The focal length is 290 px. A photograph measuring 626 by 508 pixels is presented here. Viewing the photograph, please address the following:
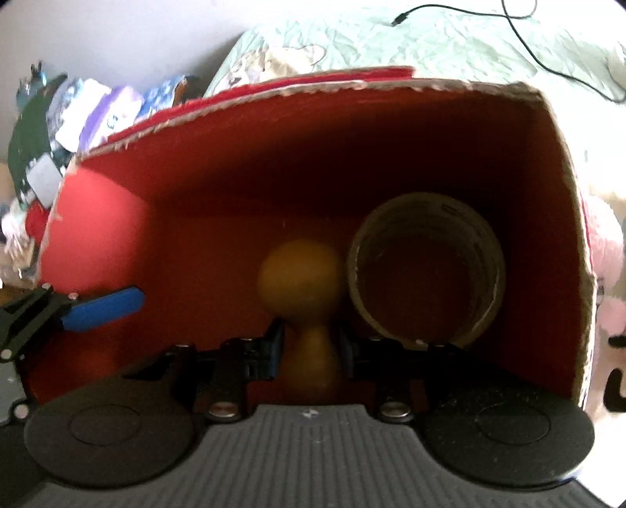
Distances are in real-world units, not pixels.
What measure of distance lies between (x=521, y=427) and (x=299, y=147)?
143mm

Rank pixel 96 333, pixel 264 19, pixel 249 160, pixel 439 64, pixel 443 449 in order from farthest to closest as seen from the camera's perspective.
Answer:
1. pixel 264 19
2. pixel 439 64
3. pixel 96 333
4. pixel 249 160
5. pixel 443 449

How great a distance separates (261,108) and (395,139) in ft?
0.20

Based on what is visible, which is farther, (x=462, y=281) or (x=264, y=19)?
(x=264, y=19)

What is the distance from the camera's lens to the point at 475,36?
24.1 cm

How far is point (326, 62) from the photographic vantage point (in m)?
0.29

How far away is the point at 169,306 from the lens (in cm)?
24.7

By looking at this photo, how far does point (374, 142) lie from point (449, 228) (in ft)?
0.22

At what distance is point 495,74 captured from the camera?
0.721ft

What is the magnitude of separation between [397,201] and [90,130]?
0.51 meters

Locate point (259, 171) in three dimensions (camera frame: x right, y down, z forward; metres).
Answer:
(-0.031, -0.050, 0.169)

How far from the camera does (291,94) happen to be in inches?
4.11

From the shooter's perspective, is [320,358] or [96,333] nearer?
[320,358]

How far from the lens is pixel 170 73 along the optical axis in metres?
0.50

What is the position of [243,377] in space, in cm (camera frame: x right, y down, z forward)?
(-1.8, 3.3, 7.1)

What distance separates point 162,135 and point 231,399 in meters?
0.14

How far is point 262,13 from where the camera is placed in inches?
14.00

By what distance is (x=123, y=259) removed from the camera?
0.766ft

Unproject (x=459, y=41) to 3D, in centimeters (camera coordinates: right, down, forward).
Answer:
(17.7, -25.5, 24.6)

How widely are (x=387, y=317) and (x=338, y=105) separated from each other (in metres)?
0.13

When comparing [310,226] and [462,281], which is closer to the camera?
[462,281]

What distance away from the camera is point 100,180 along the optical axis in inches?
7.58

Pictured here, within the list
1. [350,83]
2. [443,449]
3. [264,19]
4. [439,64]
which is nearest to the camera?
[443,449]
